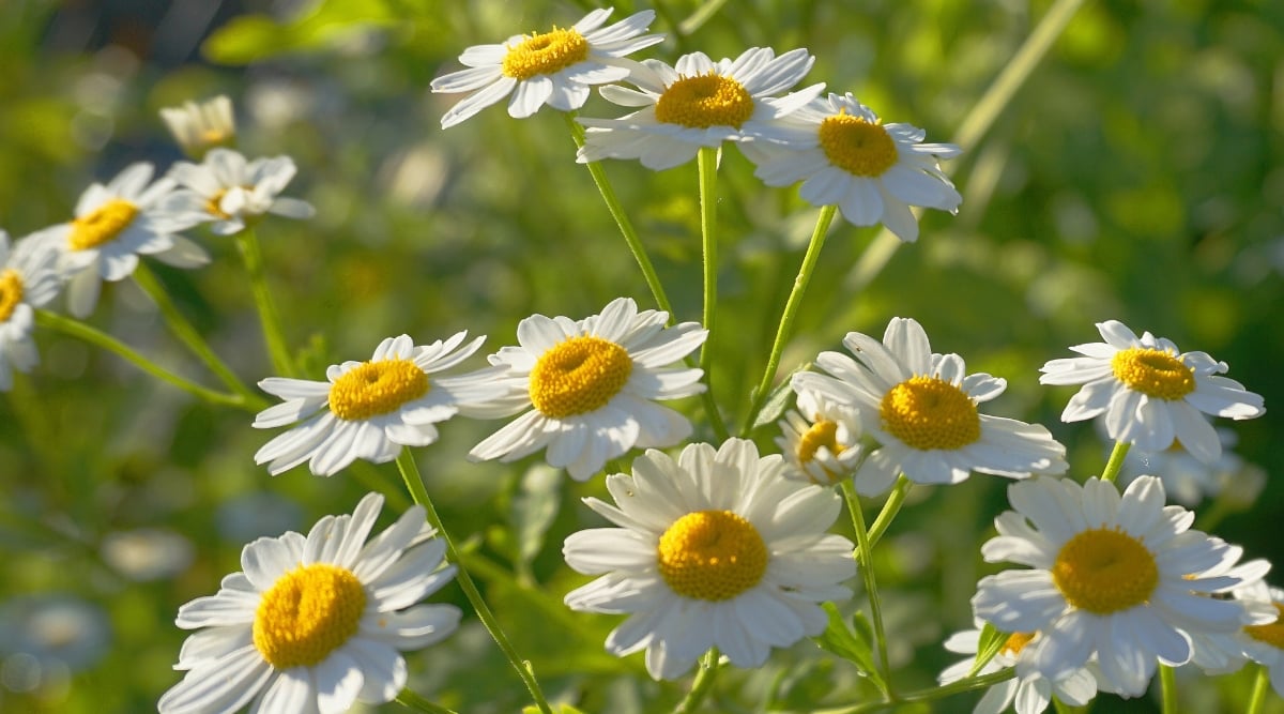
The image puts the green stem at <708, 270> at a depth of 18.6 cm.
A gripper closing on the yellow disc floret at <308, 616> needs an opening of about 1.0 cm.
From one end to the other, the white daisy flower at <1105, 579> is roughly 2.4 cm.
